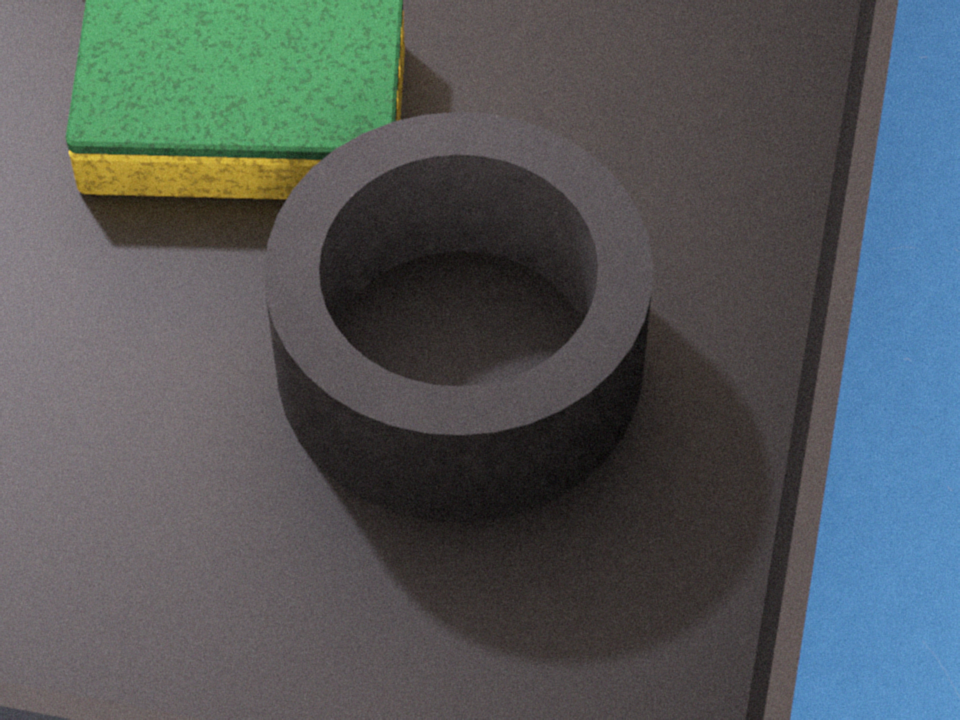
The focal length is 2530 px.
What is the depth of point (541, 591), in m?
0.690
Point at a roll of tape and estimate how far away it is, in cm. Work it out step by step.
Pixel: (446, 209)
Edge pixels: (458, 112), (458, 521)
Span in the image = 521 - 112 = 409 px
Actual span ≈ 11.6 cm
Distance from the camera = focal length * actual span / span in the image = 2530 * 11.6 / 409 = 71.8 cm
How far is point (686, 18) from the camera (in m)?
0.796
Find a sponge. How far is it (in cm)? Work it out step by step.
Pixel: (227, 92)
Edge pixels: (71, 99), (401, 99)
Span in the image = 401 - 71 = 330 px
Actual span ≈ 9.7 cm
Distance from the camera = focal length * actual span / span in the image = 2530 * 9.7 / 330 = 74.4 cm
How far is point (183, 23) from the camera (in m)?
0.761
